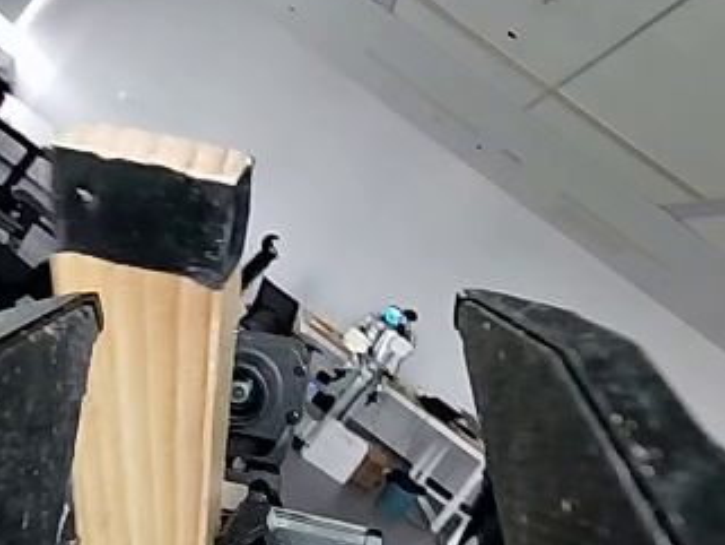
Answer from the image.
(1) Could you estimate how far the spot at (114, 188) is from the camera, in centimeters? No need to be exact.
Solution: About 14 cm
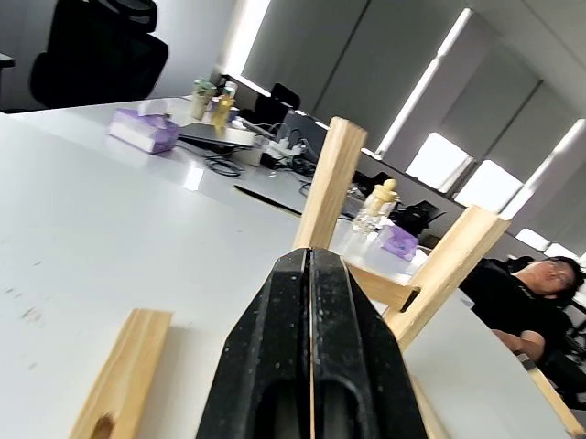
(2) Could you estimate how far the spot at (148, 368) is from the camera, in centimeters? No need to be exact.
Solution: About 20 cm
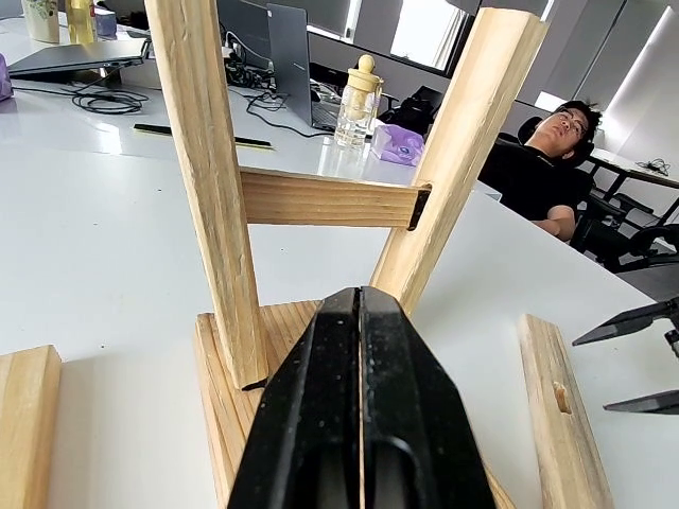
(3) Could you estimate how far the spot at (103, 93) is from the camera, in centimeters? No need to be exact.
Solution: About 60 cm
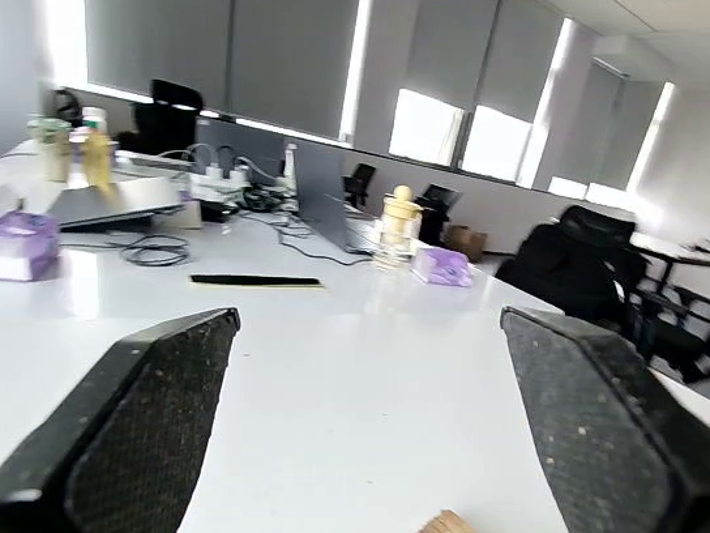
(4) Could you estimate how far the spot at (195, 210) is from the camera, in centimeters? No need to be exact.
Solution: About 87 cm
